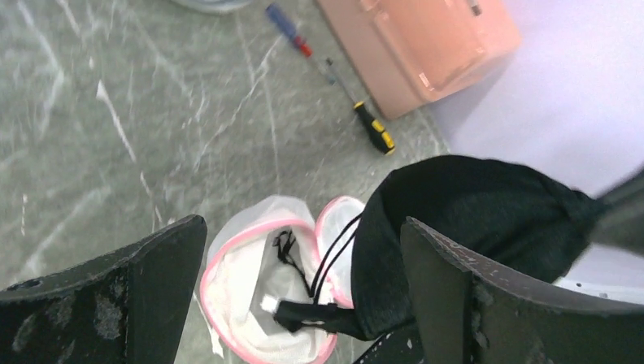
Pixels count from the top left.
the spot at pixel (476, 68) / the spot at pixel (476, 315) distance (millimeters)	562
the spot at pixel (276, 214)–the spot at pixel (578, 127) distance (millimeters)	590
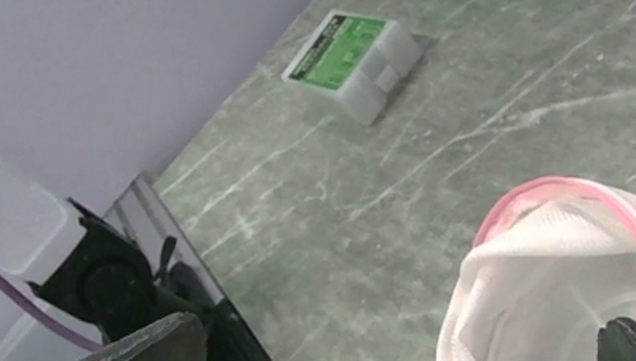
the spot at pixel (211, 176) / the spot at pixel (443, 8) distance (millimeters)	288
the spot at pixel (203, 238)–the spot at pixel (197, 53) distance (millimeters)	227
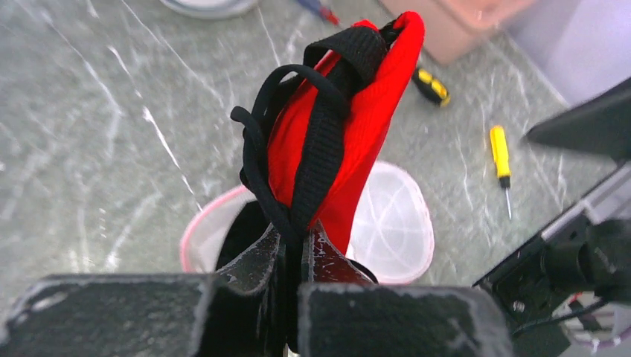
the spot at pixel (312, 100) / the spot at pixel (120, 152) distance (millimeters)	378
the spot at pixel (445, 173)–the spot at pixel (588, 28) distance (millimeters)	346
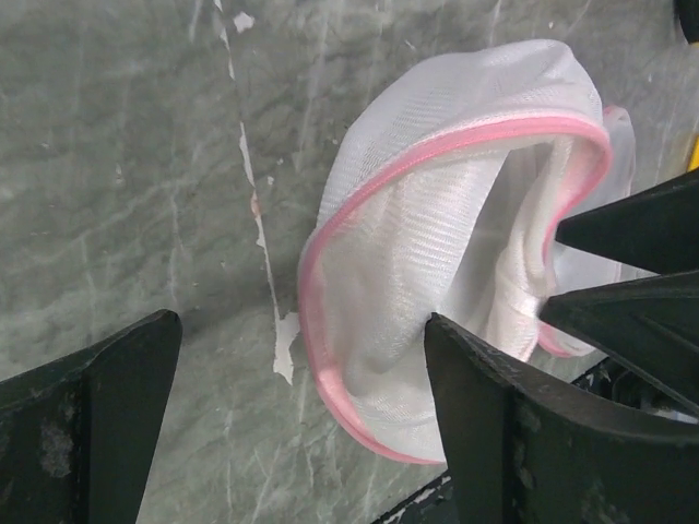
the spot at pixel (463, 408) / the spot at pixel (652, 44) distance (millimeters)	381
the spot at pixel (688, 299)–the spot at pixel (426, 55) distance (millimeters)	154
